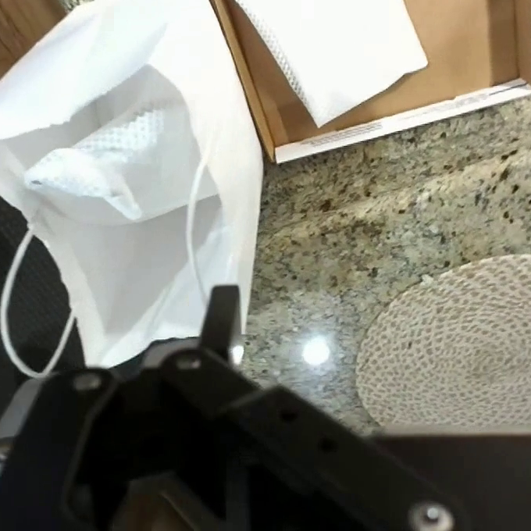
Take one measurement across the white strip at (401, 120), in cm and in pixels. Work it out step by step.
Actual size: about 31.5 cm
Opposite edges: (275, 156), (529, 85)
Apparent size = sqrt((529 - 275)^2 + (156 - 85)^2) = 264 px
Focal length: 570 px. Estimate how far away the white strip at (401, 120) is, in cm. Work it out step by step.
Depth = focal length * actual size / apparent size = 570 * 31.5 / 264 = 68.0 cm
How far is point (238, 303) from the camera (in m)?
0.143
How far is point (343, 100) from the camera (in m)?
0.662
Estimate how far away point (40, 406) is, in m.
0.101
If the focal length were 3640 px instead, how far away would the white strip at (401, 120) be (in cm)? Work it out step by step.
Depth = focal length * actual size / apparent size = 3640 * 31.5 / 264 = 434.3 cm
